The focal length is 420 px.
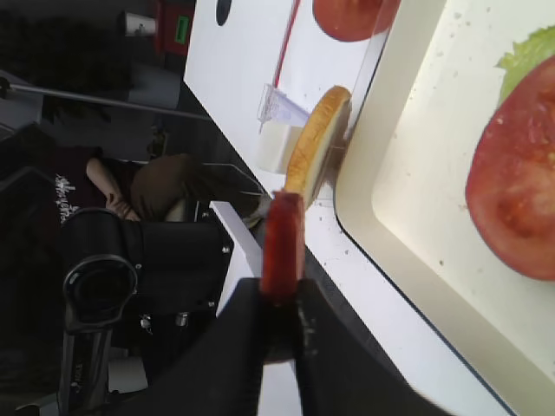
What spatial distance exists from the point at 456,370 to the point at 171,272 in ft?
0.925

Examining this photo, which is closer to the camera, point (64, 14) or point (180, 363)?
point (180, 363)

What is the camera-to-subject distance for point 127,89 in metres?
3.157

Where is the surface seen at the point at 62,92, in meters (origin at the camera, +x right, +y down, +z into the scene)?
(-0.793, -0.374, 1.554)

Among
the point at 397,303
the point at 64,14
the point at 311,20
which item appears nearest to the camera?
the point at 397,303

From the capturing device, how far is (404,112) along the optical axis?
0.871 feet

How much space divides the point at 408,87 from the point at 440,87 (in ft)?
0.074

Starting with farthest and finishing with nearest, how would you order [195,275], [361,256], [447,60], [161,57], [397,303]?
1. [161,57]
2. [195,275]
3. [361,256]
4. [397,303]
5. [447,60]

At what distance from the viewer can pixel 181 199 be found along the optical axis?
5.794 ft

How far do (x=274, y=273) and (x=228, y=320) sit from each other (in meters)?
0.019

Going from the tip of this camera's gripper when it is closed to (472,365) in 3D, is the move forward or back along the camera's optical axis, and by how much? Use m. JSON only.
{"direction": "forward", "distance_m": 0.069}

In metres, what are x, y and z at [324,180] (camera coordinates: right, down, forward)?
(0.031, -0.010, 0.289)

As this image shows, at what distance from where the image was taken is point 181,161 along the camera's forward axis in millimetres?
1706

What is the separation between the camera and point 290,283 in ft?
0.352

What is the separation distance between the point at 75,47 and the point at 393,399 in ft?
11.106

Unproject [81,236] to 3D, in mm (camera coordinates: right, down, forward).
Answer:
(-188, 39, 402)

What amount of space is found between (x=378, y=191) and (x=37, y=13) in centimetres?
325.9

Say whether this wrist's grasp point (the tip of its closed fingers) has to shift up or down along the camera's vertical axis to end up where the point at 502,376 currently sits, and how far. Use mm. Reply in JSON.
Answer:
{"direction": "down", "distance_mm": 45}

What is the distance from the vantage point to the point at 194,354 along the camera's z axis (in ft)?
0.263

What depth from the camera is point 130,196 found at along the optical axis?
188.6 centimetres

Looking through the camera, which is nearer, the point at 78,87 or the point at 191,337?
the point at 191,337

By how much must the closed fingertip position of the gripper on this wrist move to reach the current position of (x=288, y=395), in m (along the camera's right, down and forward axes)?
(0.009, 0.175, 0.322)

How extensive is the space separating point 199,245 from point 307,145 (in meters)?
0.235

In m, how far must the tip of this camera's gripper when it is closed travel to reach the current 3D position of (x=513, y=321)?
0.135

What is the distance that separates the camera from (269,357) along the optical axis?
0.108 m

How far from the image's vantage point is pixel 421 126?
0.828 feet

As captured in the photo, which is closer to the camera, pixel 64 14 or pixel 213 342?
pixel 213 342
